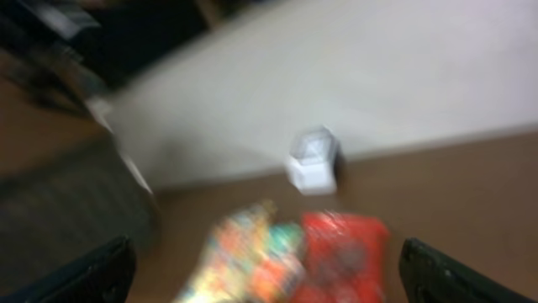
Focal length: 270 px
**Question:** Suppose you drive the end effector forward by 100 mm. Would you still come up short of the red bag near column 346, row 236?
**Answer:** yes

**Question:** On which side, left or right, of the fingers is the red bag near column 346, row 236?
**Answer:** right

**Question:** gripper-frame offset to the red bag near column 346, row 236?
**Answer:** right 103 mm, down 177 mm and forward 204 mm

